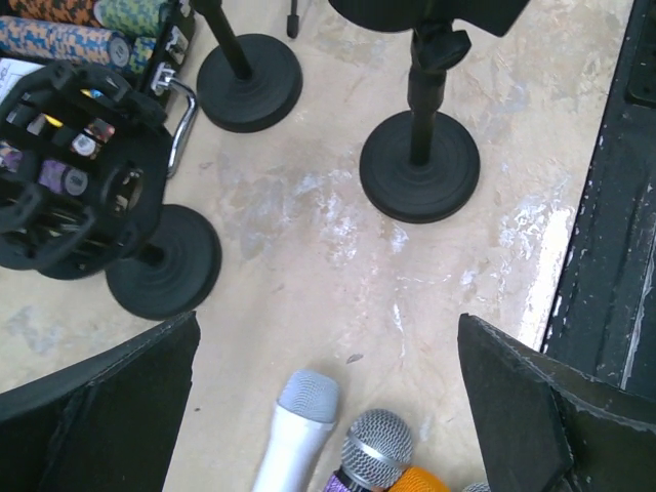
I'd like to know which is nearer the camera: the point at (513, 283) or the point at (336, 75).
the point at (513, 283)
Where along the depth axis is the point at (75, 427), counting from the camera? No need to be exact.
about 8 cm
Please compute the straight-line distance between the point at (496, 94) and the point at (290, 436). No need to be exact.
about 36 cm
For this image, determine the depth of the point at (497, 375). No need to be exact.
about 11 cm
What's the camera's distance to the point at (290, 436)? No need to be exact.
about 32 cm
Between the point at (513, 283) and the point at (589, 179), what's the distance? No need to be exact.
about 12 cm
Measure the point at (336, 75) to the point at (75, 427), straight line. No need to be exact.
about 43 cm
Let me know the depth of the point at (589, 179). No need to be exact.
about 38 cm
